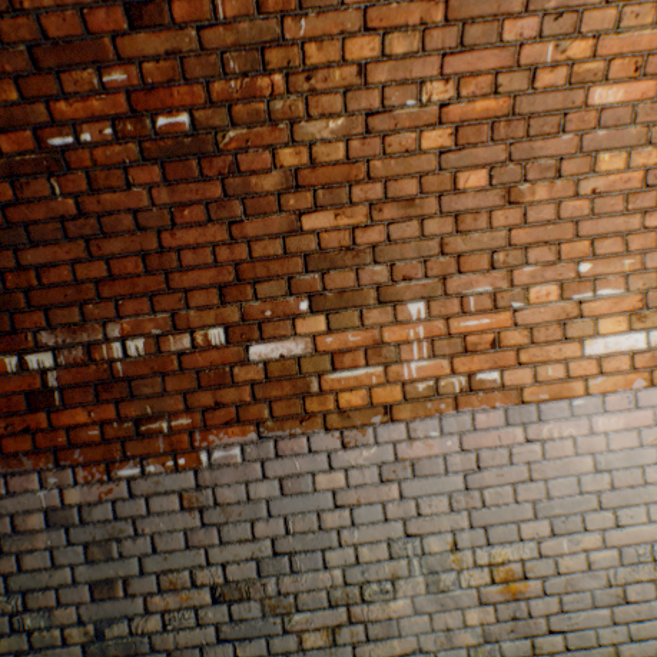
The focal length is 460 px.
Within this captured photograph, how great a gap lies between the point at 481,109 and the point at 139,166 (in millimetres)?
1452

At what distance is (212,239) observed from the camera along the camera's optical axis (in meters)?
1.97

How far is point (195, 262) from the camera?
6.51 ft

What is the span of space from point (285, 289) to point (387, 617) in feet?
5.32

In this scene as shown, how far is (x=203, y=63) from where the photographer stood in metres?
1.68

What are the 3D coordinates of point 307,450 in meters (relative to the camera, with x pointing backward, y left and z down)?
(-2.17, 0.11, 0.57)

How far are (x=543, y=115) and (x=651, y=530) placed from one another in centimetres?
201

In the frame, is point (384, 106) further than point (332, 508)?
No

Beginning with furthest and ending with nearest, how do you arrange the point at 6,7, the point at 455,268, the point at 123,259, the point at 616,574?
the point at 616,574 → the point at 455,268 → the point at 123,259 → the point at 6,7

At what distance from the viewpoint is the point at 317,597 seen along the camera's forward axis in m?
2.22

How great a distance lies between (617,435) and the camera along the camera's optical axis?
2.35m

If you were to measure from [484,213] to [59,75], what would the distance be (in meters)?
1.84

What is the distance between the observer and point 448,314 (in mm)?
2190

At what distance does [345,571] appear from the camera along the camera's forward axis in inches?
87.8

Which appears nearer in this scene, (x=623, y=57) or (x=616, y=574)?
(x=623, y=57)

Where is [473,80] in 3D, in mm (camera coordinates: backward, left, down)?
(-1899, -579, -1014)

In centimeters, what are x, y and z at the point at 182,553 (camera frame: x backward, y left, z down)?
(-213, 69, 105)

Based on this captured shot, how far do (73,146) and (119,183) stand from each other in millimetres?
220

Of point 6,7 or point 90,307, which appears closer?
point 6,7

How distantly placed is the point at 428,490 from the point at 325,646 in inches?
34.8

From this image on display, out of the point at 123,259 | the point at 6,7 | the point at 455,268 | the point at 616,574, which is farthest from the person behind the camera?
the point at 616,574

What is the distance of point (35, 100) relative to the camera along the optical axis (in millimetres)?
1634

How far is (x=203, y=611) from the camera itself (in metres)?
2.16
